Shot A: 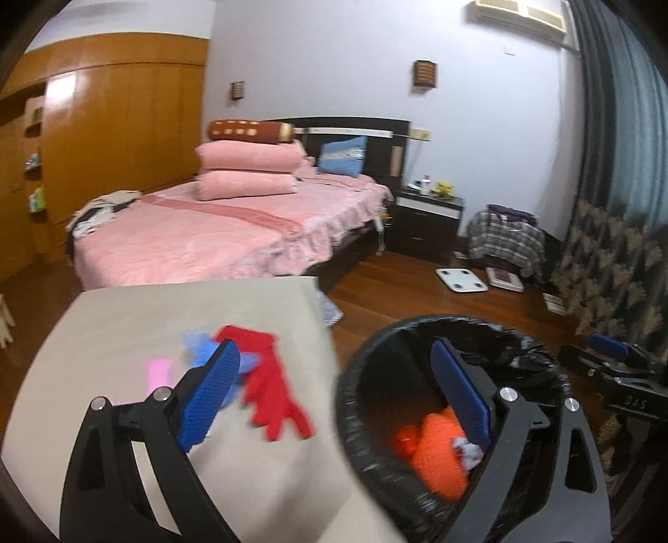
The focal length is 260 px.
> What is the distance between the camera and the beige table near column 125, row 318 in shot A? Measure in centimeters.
About 35.3 centimeters.
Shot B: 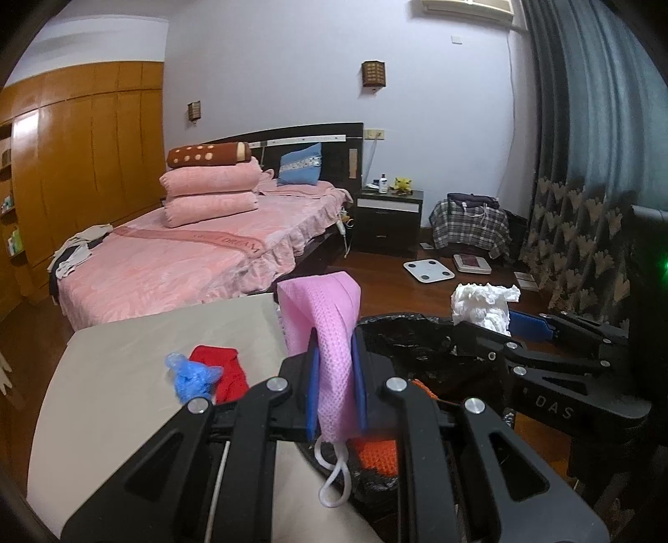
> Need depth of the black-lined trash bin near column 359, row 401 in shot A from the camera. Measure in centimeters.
Roughly 26.8 centimeters.
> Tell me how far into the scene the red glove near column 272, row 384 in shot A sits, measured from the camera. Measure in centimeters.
Roughly 27.0 centimeters.
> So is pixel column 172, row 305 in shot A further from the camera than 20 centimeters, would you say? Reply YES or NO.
YES
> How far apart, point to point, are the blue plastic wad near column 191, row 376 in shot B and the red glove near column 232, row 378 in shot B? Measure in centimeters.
It comes to 6.6 centimeters.
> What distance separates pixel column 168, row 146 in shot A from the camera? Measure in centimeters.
I'd estimate 251.7 centimeters.
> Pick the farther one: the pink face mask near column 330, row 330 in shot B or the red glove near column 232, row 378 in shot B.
The red glove is more distant.
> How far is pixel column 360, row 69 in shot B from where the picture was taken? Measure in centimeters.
About 168.2 centimeters.
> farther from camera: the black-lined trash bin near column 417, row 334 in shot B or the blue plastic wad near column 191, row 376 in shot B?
It's the black-lined trash bin.
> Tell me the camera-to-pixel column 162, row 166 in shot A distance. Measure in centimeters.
It's 255.6 centimeters away.
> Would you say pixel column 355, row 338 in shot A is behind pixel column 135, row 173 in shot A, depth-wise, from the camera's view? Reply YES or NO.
NO
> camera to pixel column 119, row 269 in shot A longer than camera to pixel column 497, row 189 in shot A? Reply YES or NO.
NO
